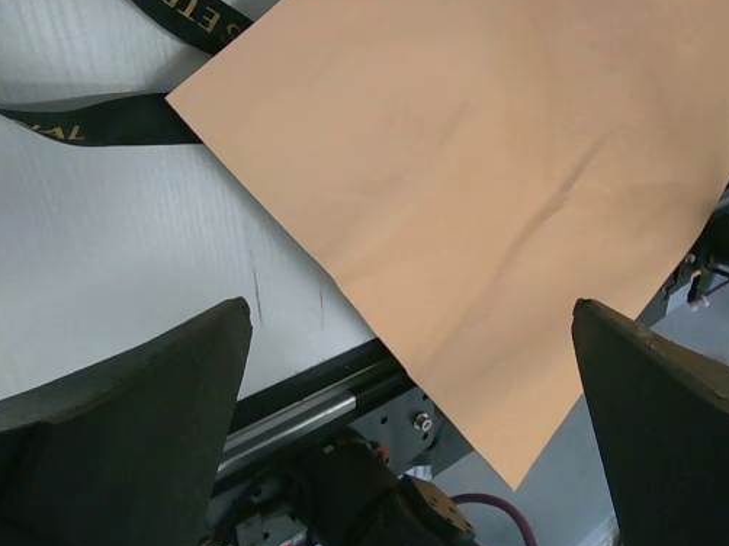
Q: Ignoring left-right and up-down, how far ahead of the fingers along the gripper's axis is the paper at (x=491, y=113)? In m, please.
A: 0.23 m.
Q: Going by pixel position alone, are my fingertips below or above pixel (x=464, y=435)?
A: Above.
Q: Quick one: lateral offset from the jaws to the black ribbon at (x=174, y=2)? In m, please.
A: 0.10 m to the left.
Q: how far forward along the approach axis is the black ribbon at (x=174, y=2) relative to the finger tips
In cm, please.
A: 15 cm.
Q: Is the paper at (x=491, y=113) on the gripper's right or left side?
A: Right.
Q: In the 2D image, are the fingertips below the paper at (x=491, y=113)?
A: Yes.
